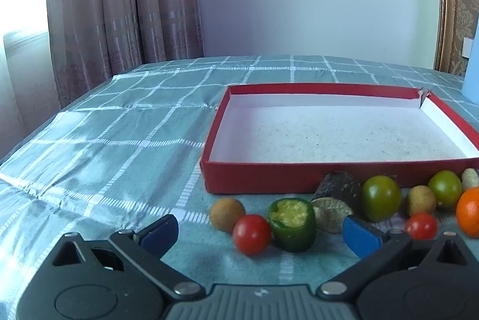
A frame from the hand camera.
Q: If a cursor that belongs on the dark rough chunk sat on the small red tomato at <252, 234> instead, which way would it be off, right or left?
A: left
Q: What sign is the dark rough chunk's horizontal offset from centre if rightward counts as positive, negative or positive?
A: positive
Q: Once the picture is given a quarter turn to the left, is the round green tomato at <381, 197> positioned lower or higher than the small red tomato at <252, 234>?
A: higher
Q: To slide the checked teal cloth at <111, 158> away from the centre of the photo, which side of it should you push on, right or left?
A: right
